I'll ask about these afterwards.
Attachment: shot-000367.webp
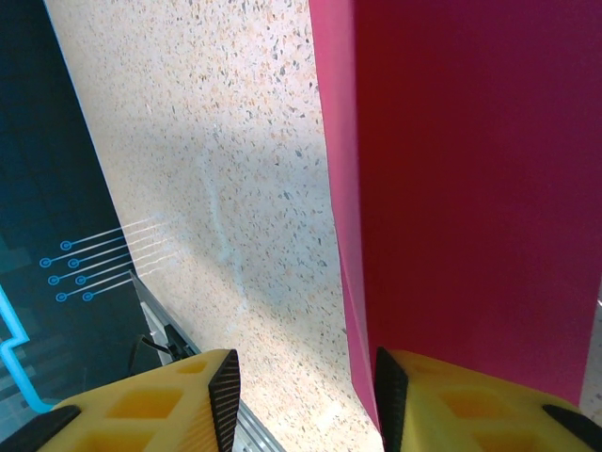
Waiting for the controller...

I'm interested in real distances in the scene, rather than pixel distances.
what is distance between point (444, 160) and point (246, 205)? 14.2 cm.
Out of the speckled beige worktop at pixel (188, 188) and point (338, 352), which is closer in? Point (338, 352).
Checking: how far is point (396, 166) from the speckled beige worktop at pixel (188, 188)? 21.7 cm.
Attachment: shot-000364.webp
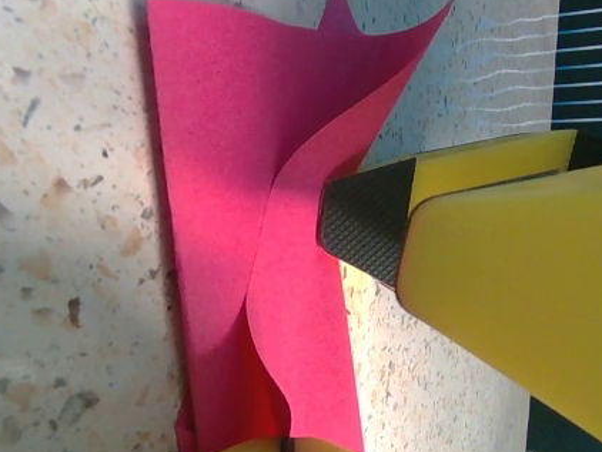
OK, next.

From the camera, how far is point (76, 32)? 6.5 cm.
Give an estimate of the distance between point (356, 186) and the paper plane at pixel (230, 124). 4.0 cm.
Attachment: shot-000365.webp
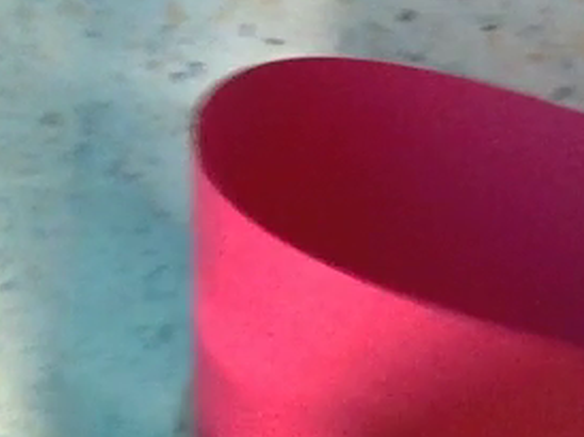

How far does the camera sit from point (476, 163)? 9.1 cm.
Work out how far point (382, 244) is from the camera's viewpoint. 9.1 cm.
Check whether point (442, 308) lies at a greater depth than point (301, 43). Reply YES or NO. NO.
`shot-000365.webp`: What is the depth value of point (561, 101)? 9.4 cm.
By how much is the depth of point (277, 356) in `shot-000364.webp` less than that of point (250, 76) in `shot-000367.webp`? 7.0 cm.
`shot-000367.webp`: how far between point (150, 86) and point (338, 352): 24.3 cm.
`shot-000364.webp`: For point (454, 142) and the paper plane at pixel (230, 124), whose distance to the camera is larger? Point (454, 142).
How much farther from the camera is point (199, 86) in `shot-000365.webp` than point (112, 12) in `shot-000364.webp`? 6.3 cm.
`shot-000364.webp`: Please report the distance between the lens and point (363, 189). 12.1 cm.
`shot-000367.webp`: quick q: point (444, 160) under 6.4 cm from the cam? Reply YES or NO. NO.
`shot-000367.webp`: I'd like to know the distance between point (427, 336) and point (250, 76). 13.9 cm.
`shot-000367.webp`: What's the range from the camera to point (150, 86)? 28.7 cm.
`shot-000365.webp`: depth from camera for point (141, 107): 14.3 cm.
